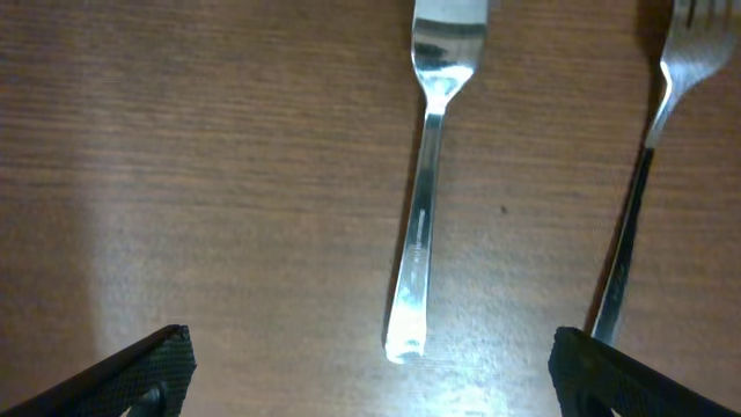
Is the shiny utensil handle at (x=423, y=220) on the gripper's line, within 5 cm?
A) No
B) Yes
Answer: B
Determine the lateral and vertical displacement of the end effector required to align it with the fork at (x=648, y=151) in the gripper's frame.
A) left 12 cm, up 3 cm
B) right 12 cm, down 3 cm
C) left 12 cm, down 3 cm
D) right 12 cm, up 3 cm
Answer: D
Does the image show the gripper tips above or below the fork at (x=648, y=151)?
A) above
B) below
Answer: B
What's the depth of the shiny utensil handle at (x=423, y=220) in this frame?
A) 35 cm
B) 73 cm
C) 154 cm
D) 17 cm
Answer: D
